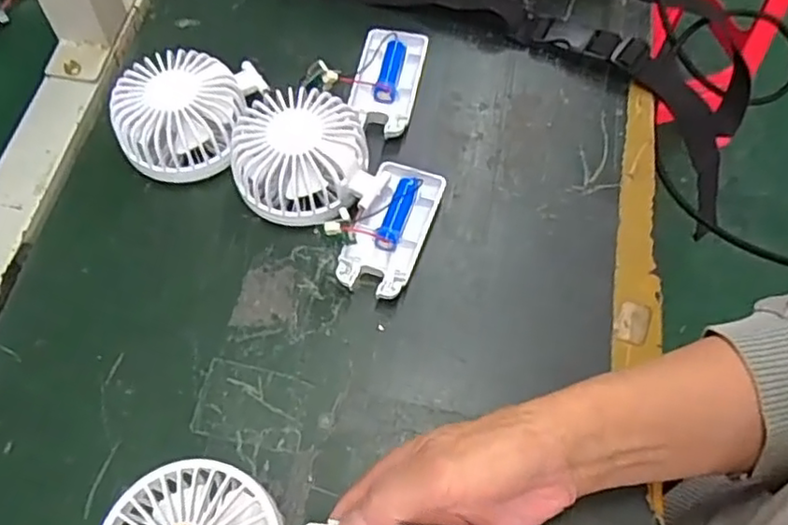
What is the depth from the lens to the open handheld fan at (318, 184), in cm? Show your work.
Opposite edges: (239, 116), (419, 255)
Actual span across the line of sight ≈ 14.5 cm
Span in the image = √((419 - 239)² + (255 - 116)²) = 227 px
Focal length ≈ 640 px
Distance = focal length · actual span / span in the image = 640 · 14.5 / 227 = 40.9 cm
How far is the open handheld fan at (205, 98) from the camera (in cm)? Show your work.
Opposite edges: (110, 116), (417, 88)
Actual span across the line of sight ≈ 21.3 cm
Span in the image = √((417 - 110)² + (116 - 88)²) = 308 px
Distance = focal length · actual span / span in the image = 640 · 21.3 / 308 = 44.3 cm
